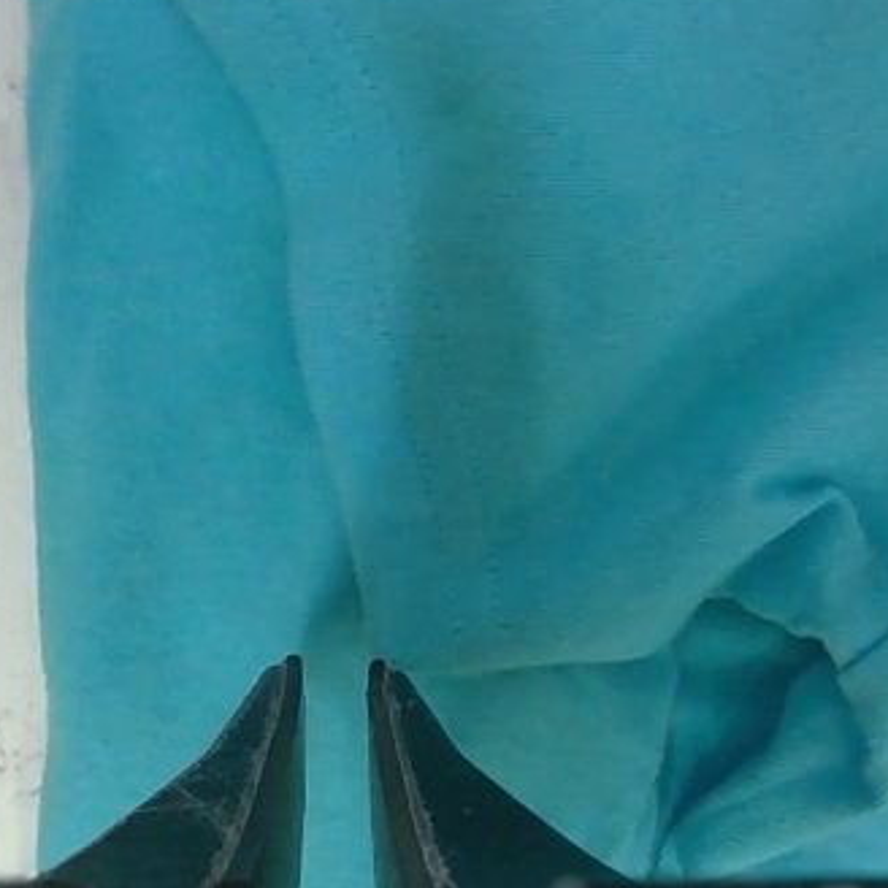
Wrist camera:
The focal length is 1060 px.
(1) How far should the hand move laterally to line up with the turquoise cloth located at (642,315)?
1: right 42 mm 2: left 42 mm
Solution: 1
(2) How far must the end effector move forward until its tips are level with the turquoise cloth?
1: 145 mm 2: 17 mm 3: 35 mm 4: 71 mm
Solution: 3
